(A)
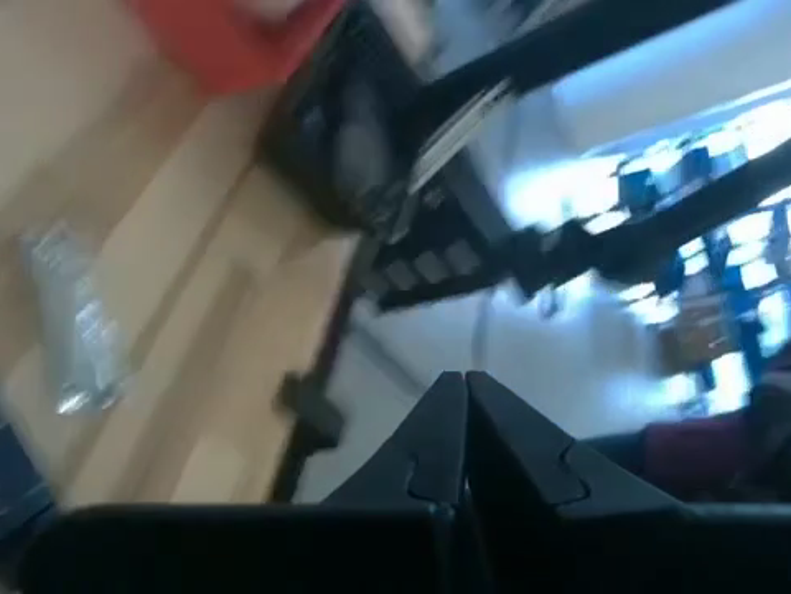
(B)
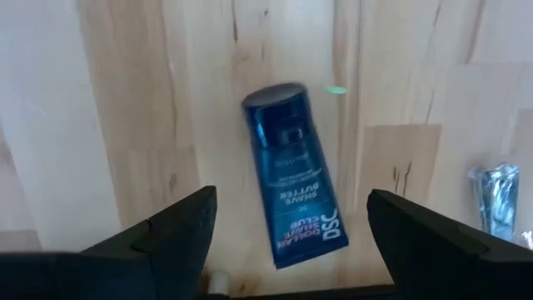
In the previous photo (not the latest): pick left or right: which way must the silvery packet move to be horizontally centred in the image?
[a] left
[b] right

b

